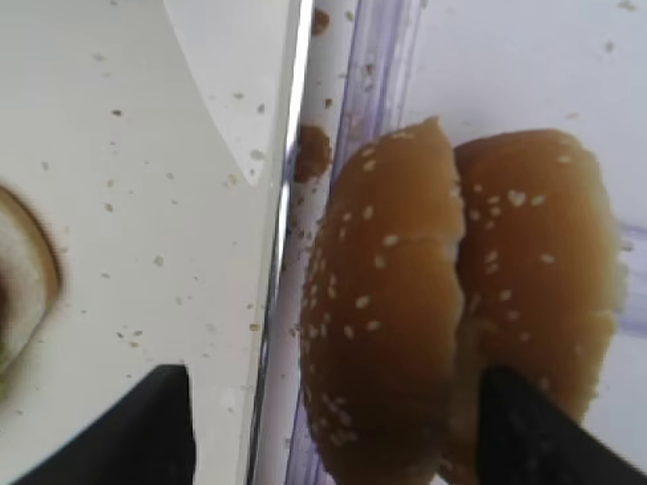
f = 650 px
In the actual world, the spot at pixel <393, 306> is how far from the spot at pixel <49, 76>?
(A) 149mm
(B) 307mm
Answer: (A) 149mm
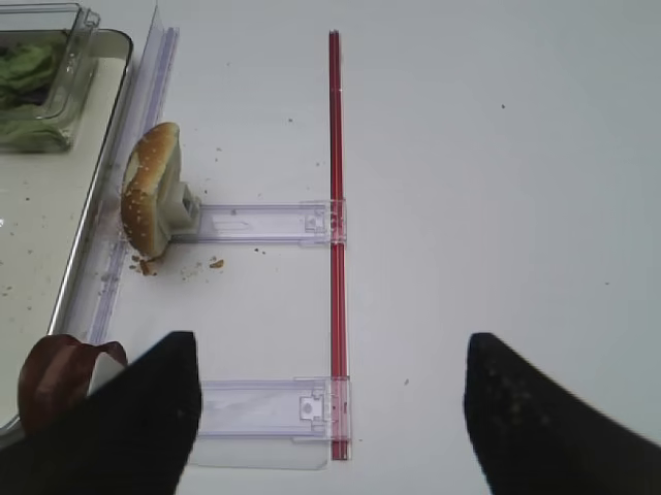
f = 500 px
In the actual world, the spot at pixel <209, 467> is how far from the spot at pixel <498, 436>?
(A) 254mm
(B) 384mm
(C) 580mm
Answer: (A) 254mm
